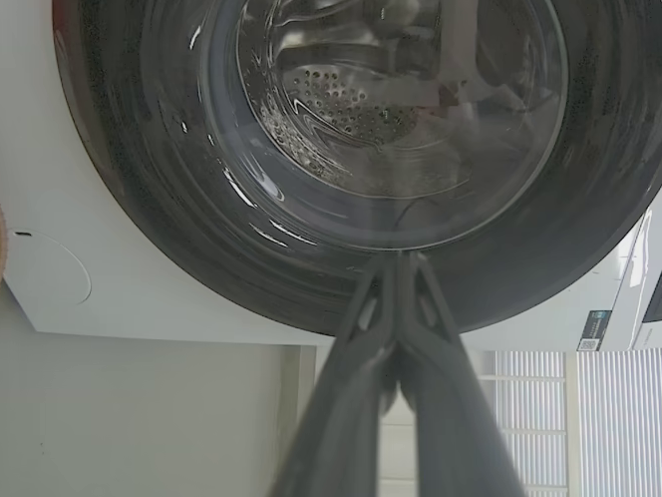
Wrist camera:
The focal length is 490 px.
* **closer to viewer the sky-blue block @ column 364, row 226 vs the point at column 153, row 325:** sky-blue block not found
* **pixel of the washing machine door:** column 141, row 172
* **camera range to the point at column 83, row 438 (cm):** 81.3
